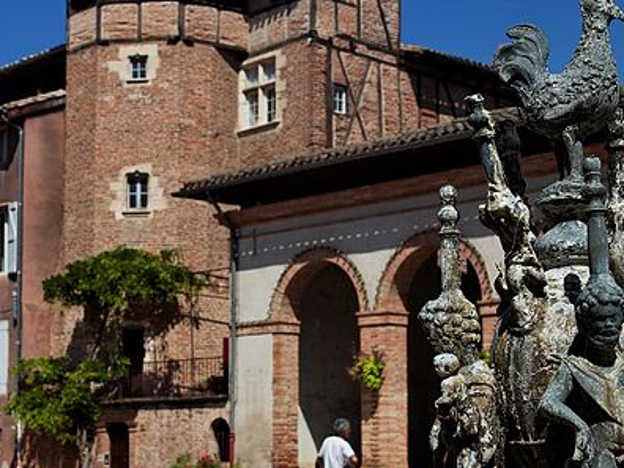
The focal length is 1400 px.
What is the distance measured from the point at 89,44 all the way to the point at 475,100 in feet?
102

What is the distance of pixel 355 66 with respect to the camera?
117 ft

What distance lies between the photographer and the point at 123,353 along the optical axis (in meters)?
35.0

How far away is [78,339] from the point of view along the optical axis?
3516 centimetres

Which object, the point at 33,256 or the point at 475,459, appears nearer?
the point at 475,459

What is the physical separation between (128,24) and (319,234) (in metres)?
9.73

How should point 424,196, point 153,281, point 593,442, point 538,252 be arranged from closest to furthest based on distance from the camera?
point 593,442 → point 538,252 → point 424,196 → point 153,281

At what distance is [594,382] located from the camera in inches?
180

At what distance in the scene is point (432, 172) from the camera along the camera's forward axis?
89.9ft

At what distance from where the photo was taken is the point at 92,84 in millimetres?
35684

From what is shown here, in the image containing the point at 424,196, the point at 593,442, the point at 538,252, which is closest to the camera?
the point at 593,442

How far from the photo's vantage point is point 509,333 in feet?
17.0

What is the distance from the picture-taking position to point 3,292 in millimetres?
36854

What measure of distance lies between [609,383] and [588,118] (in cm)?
135

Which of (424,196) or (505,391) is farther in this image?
(424,196)

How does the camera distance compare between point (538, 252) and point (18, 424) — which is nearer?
point (538, 252)

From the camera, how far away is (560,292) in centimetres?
517

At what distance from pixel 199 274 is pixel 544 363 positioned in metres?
29.9

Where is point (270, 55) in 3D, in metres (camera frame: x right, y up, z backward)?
(-1.06, 4.51, -35.59)

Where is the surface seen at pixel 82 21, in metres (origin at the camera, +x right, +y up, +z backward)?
(-6.01, 5.59, -36.56)

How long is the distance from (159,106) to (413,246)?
10.4m

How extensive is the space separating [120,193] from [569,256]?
30357 millimetres

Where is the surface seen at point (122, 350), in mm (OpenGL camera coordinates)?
(-4759, -2923, -34796)
